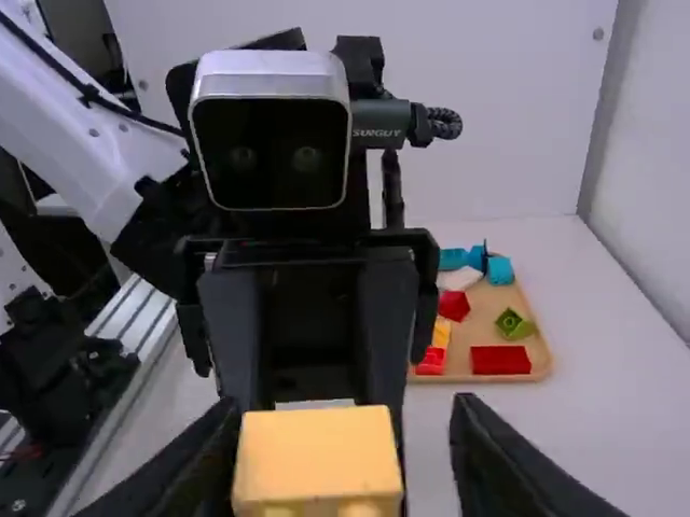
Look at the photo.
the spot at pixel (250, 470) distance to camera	7.4 cm
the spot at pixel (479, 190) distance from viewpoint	79.3 cm
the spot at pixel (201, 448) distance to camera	6.9 cm
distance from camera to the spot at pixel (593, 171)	76.8 cm
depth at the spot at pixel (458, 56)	67.2 cm
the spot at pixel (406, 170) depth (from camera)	78.2 cm
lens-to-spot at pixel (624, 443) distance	41.6 cm
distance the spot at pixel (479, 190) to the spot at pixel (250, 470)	78.7 cm
